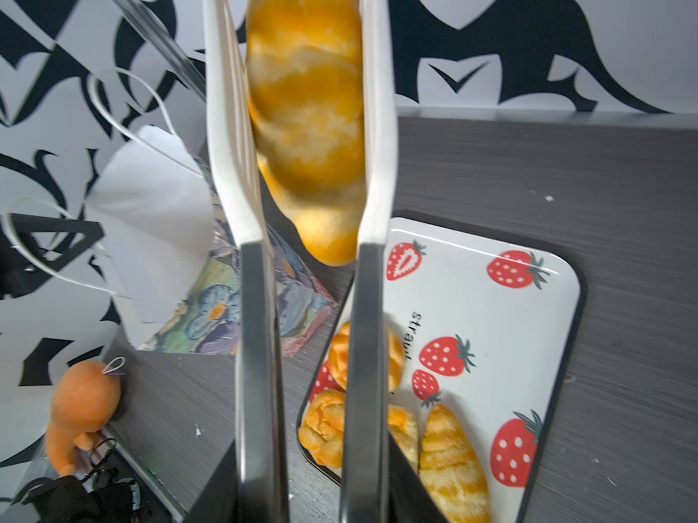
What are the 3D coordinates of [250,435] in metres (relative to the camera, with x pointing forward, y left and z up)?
(0.060, 0.021, -0.035)

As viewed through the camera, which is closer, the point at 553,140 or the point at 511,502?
the point at 511,502

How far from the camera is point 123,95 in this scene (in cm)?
57.1

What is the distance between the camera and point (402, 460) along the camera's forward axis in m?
0.071

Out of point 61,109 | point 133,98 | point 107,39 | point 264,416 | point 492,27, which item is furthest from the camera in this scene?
point 133,98

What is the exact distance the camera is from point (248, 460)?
0.058m

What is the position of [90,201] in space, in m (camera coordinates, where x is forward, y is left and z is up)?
(0.306, 0.301, 0.066)

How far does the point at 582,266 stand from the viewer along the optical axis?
0.383m

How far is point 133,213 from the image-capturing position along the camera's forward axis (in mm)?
346

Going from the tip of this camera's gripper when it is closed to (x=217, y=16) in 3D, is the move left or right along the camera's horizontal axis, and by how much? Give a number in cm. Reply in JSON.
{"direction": "left", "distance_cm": 2.3}

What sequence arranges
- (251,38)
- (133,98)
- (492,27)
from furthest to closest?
(133,98) → (492,27) → (251,38)

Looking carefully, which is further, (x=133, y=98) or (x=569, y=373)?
(x=133, y=98)

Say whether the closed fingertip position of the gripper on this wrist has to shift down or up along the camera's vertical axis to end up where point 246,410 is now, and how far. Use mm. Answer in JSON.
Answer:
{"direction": "up", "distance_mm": 22}

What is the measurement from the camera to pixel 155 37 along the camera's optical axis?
0.583m

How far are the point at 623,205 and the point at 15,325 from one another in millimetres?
992

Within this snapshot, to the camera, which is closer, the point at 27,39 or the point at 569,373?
the point at 569,373

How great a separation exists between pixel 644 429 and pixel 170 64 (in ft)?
3.137

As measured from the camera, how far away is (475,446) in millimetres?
356

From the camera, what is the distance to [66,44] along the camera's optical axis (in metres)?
0.474

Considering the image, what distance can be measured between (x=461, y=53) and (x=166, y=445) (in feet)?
2.439

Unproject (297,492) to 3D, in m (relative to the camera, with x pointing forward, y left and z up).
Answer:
(0.396, 0.073, -0.300)

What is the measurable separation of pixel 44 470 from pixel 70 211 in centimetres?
52.4

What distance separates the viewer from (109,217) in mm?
322

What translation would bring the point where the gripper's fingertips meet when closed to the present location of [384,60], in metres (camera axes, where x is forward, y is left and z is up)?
(-0.010, -0.022, 0.103)

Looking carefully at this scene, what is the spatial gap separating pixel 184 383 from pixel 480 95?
667 millimetres

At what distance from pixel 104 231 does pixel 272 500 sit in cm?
36.3

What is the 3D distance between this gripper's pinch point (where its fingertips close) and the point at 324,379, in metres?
0.348
